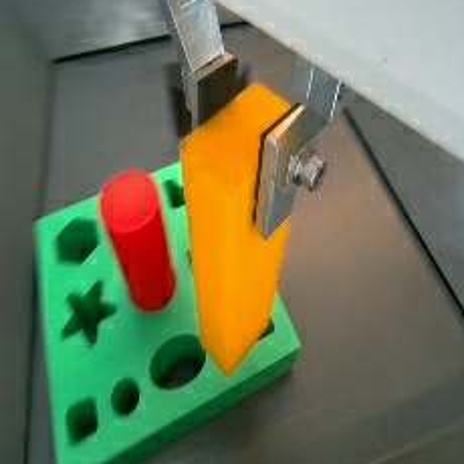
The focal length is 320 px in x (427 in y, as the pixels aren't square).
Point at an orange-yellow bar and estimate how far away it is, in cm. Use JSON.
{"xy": [235, 271], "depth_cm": 15.9}
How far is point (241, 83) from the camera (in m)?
0.479
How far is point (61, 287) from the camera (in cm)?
33.7
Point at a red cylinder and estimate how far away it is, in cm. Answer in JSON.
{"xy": [130, 202], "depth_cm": 25.4}
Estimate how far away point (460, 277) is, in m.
0.377
